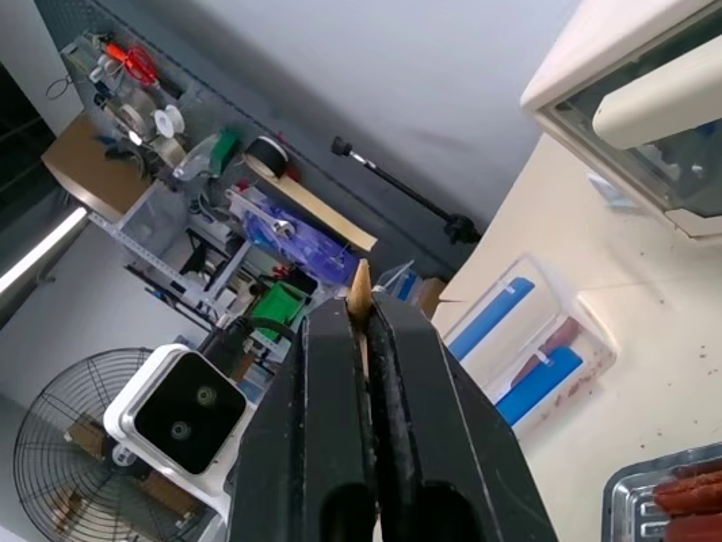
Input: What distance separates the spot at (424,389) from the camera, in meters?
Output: Its depth is about 0.068 meters.
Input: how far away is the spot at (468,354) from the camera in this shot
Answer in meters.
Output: Somewhere near 0.568 meters.
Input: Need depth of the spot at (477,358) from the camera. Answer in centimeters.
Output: Depth: 56.7 centimeters.
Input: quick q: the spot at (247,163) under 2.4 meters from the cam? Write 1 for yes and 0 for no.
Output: 1
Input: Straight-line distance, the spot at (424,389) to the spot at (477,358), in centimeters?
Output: It's about 51.7 centimeters.
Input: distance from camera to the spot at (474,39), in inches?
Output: Its depth is about 35.1 inches.
